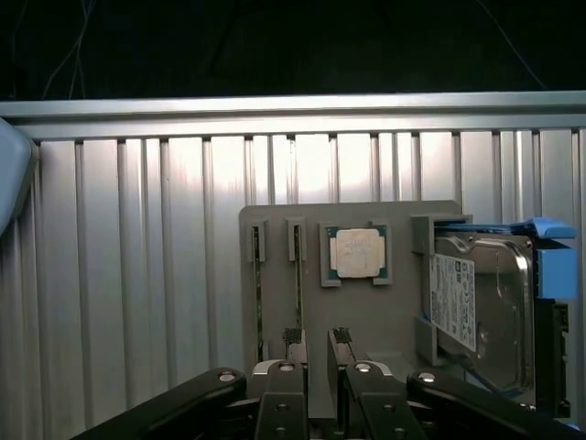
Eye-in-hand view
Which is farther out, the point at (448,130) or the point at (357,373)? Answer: point at (448,130)
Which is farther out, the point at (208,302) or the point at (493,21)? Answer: point at (493,21)
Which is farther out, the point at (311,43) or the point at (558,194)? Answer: point at (311,43)
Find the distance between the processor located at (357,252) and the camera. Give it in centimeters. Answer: 32.0
